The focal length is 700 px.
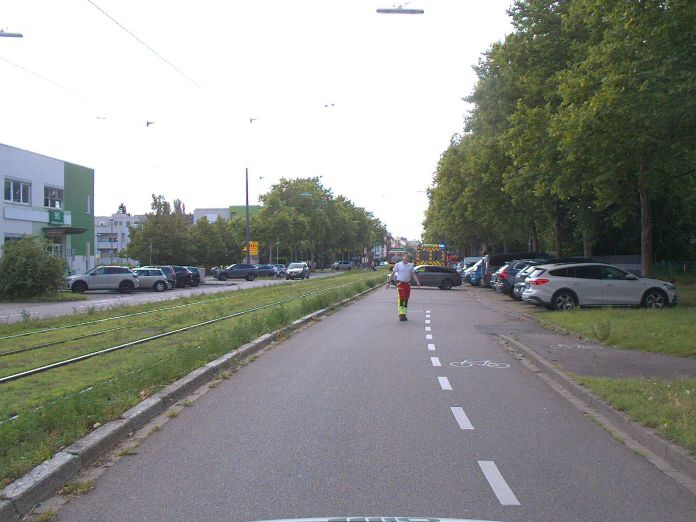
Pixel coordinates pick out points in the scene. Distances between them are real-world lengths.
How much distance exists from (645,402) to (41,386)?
7176 millimetres

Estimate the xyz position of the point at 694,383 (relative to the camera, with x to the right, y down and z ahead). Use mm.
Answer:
(3767, 1272, 7656)

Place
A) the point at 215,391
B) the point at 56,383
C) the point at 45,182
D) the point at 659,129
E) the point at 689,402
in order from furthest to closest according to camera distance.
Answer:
the point at 45,182 → the point at 659,129 → the point at 56,383 → the point at 215,391 → the point at 689,402

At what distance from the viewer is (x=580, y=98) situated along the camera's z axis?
942 inches

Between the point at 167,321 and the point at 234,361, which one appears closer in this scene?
the point at 234,361

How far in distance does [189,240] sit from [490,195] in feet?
121

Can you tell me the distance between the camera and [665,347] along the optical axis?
11436 mm

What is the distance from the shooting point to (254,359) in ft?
34.7

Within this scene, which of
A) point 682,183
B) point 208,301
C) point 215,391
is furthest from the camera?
point 682,183

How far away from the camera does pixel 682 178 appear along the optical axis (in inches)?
1396

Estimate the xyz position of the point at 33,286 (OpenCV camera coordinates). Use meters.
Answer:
(-14.29, 1.12, 31.89)

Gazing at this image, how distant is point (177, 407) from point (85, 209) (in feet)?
186

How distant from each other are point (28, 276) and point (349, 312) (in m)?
18.2

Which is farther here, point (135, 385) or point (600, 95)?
point (600, 95)

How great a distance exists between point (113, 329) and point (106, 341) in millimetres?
2731

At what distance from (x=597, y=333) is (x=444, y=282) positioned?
30.0 metres

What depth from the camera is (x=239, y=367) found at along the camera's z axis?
966 cm

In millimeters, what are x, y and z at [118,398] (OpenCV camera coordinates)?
(-2204, 1261, 6748)

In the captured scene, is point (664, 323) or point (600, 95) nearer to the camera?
point (664, 323)

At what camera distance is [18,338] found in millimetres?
14364

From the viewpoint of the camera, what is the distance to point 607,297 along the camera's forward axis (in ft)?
70.3

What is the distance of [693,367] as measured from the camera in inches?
377

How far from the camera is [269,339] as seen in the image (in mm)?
12828
